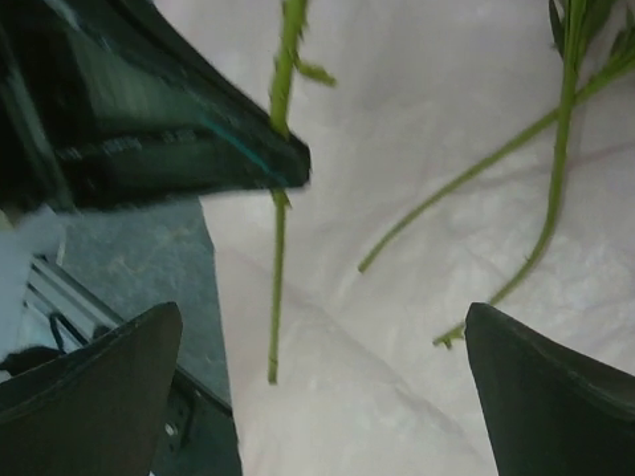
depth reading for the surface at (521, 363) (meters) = 0.106
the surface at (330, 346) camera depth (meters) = 0.424
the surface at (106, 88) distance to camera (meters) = 0.165
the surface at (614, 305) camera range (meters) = 0.293
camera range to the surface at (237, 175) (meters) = 0.181
